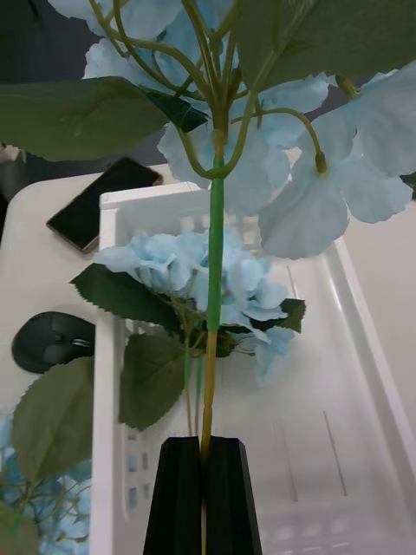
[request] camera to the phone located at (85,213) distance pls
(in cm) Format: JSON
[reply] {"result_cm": 48.5}
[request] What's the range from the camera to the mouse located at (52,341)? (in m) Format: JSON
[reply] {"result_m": 0.371}
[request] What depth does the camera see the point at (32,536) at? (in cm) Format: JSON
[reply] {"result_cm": 30.7}
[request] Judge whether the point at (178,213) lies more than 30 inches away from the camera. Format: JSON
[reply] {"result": false}
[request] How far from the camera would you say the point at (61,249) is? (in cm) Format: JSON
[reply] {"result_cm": 47.3}
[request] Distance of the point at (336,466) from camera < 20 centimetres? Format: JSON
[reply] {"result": false}
